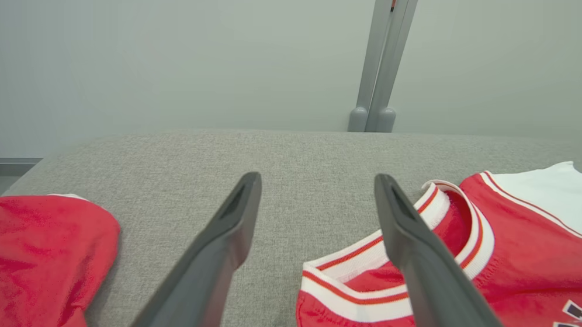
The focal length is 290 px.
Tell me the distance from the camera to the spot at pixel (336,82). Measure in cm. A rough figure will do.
The spot at pixel (336,82) sits about 59 centimeters away.

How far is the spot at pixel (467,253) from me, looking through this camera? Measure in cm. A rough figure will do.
18 centimeters or so.

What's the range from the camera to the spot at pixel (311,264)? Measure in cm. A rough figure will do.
It's 18 centimeters away.

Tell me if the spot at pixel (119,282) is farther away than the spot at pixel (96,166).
Nope

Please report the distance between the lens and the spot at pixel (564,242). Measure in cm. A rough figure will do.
The camera is 20 centimeters from the spot at pixel (564,242).

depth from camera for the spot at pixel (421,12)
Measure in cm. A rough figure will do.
50 centimeters.

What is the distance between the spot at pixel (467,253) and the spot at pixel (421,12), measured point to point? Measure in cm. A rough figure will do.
Best guess: 48 centimeters.

